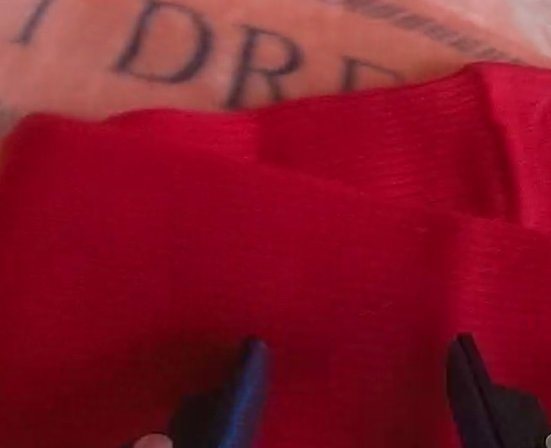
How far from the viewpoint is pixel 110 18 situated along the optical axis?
0.183 meters

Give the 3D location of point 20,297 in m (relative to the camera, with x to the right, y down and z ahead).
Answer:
(-0.068, 0.019, 0.124)

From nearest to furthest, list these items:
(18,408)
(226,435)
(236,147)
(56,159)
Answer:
(226,435) → (18,408) → (56,159) → (236,147)

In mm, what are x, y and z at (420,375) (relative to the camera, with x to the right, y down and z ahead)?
(37, 40, 128)

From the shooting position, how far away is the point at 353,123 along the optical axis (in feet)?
0.571

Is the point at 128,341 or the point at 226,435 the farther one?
the point at 128,341

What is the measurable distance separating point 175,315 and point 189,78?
0.090 meters

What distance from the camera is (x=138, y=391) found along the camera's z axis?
0.391 ft

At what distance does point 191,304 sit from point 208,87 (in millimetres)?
84

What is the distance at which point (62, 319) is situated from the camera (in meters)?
0.123

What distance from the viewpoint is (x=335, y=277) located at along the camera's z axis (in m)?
0.135

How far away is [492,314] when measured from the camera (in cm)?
13.5

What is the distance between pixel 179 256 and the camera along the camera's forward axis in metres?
0.132

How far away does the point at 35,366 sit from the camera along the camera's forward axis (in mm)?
118

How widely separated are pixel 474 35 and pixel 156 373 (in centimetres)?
19.8

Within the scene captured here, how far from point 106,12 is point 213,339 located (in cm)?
13.5

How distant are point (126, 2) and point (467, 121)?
0.461ft

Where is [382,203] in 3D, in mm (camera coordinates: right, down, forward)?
(30, -6, 144)

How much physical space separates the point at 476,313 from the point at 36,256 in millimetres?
121

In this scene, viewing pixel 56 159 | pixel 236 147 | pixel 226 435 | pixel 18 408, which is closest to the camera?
pixel 226 435

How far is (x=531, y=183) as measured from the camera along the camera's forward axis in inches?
6.79

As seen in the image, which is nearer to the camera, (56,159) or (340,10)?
(56,159)
